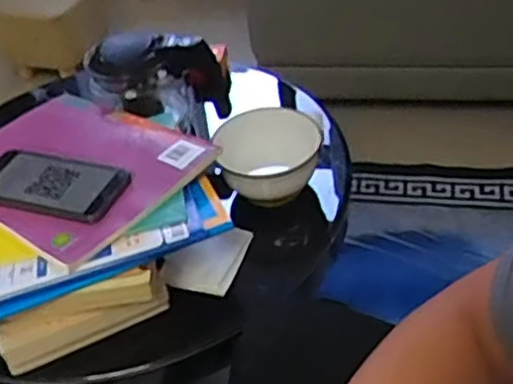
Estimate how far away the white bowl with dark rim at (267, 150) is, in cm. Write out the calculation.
Edges: (212, 139), (323, 139)
Real span ≈ 13.6 cm
Span in the image = 323 - 212 = 111 px
Focal length ≈ 680 px
Distance = focal length * real span / span in the image = 680 * 13.6 / 111 = 83.3 cm
